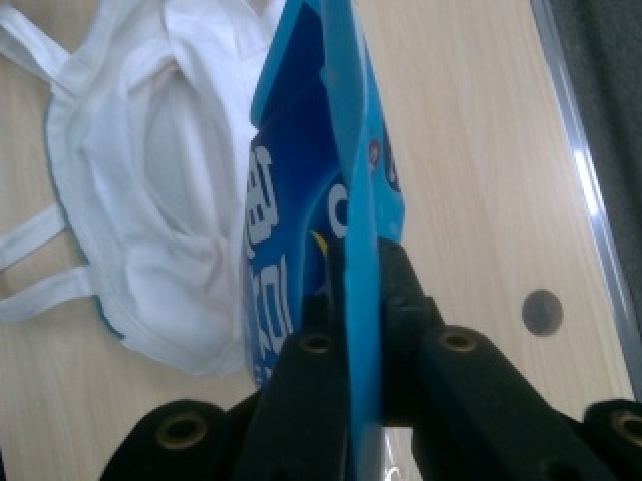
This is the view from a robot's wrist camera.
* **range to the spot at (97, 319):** 14.8 inches.
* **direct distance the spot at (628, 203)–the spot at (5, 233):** 56.3 inches.
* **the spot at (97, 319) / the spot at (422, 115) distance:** 14.4 inches.
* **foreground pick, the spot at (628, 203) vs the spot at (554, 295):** The spot at (554, 295).
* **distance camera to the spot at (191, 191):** 15.6 inches.
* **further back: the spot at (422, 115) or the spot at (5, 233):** The spot at (422, 115).
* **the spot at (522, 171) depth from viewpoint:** 18.4 inches.
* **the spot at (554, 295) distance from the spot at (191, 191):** 15.2 inches.
